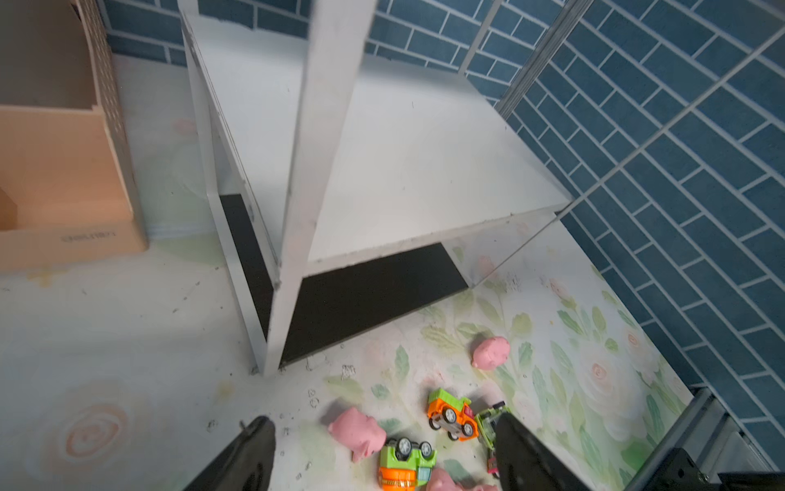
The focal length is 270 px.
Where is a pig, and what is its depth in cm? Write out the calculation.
Position in the image: (355, 430)
Opposite edges: (342, 413), (373, 452)
Size in pixels = sqrt((373 - 342)^2 + (452 - 413)^2) = 50 px
Actual size ≈ 4.1 cm
Depth = focal length * actual size / size in pixels = 270 * 4.1 / 50 = 22.1 cm
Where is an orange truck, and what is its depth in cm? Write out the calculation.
Position in the image: (451, 415)
Opposite edges: (429, 420), (471, 410)
Size in pixels = sqrt((471 - 429)^2 + (420 - 410)^2) = 43 px
Actual size ≈ 4.5 cm
Depth = focal length * actual size / size in pixels = 270 * 4.5 / 43 = 28.3 cm
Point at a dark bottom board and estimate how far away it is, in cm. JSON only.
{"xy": [328, 318], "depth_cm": 28.6}
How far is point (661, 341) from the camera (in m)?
0.557
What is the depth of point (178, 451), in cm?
20.1
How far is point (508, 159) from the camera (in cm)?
25.5
